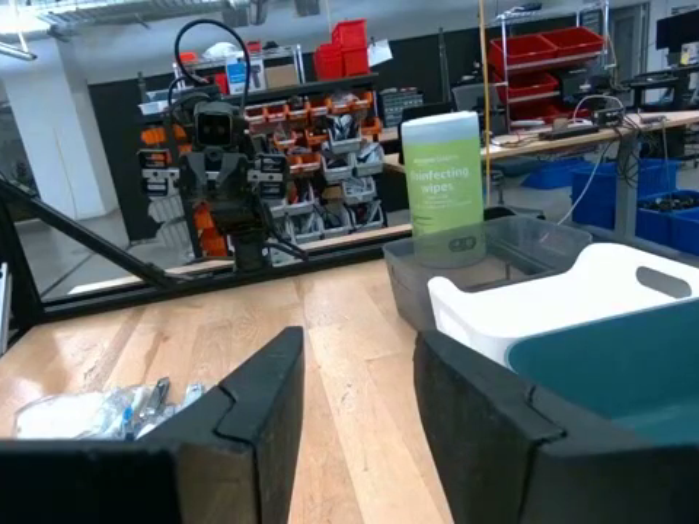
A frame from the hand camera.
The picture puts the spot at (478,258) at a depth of 0.6 meters.
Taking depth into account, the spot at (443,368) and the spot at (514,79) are 4.2 meters apart.
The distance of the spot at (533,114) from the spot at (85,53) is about 4.1 meters.
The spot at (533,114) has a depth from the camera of 3.9 meters.
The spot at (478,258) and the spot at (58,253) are 3.8 meters apart.
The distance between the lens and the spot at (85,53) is 4.4 meters.
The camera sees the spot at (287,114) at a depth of 2.2 meters.
